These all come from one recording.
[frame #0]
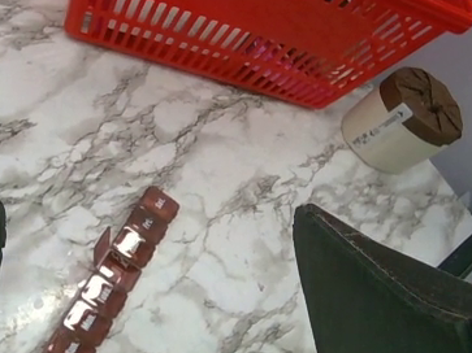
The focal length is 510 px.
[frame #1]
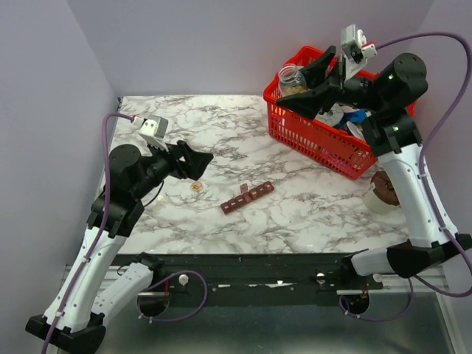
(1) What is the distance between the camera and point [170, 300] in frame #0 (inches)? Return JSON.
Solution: {"value_in": 20.0}
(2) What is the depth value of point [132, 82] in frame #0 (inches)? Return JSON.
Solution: {"value_in": 24.0}
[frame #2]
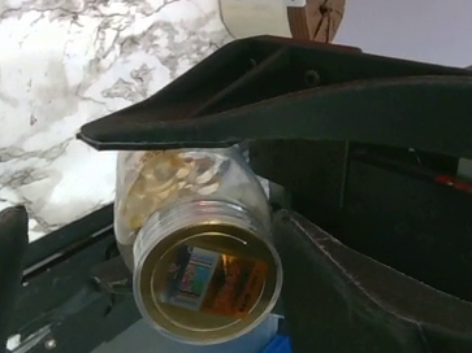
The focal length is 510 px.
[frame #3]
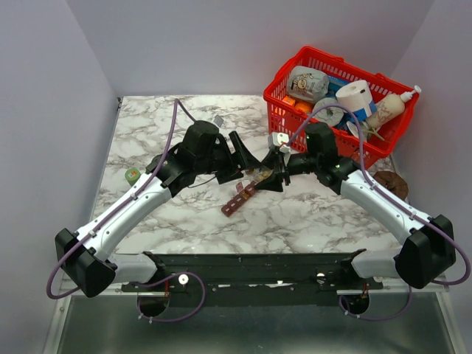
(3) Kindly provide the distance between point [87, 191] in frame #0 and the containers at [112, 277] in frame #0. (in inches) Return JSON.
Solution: {"value_in": 3.9}
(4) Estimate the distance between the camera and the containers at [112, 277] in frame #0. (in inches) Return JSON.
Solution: {"value_in": 18.3}
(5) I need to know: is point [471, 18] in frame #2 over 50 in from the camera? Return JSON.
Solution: {"value": false}
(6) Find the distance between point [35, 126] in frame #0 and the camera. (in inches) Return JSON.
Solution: {"value_in": 20.3}
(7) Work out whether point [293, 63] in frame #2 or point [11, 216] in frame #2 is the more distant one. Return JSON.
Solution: {"value": "point [293, 63] in frame #2"}
